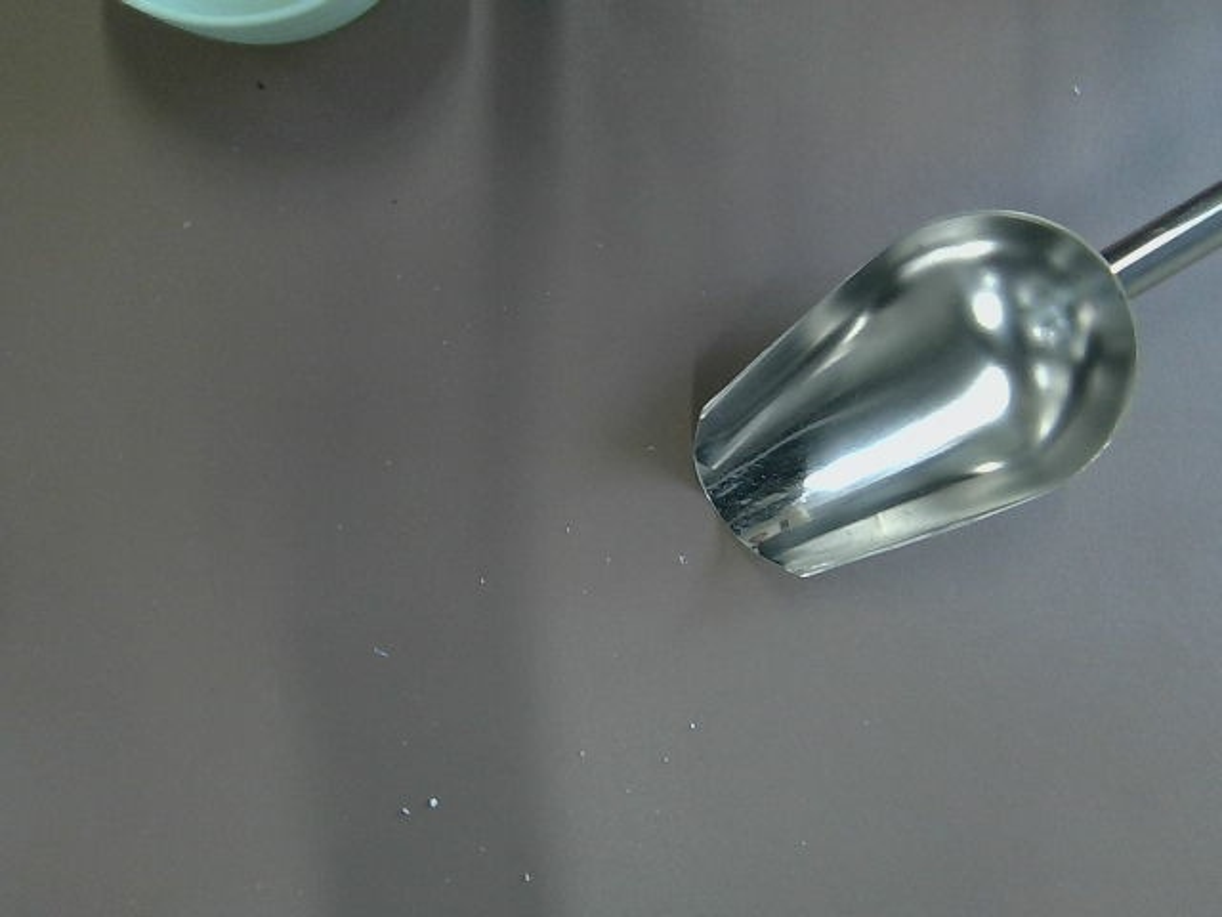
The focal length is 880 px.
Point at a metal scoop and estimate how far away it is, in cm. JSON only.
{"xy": [957, 381], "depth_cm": 30.1}
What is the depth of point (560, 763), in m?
0.333
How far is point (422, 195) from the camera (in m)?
0.326
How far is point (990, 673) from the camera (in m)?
0.330
